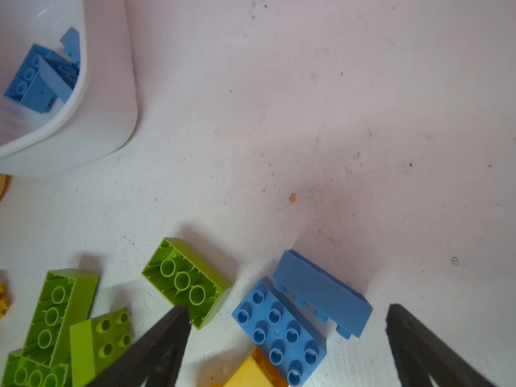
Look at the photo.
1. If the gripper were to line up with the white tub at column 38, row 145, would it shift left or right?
left
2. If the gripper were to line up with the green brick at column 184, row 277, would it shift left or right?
left
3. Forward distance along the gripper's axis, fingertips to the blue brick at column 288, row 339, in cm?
about 2.6 cm
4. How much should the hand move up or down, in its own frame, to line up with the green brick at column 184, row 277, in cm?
4.6 cm down
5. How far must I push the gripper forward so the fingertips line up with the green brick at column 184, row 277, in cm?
about 6.4 cm
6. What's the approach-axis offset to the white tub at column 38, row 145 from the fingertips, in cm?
about 10.3 cm
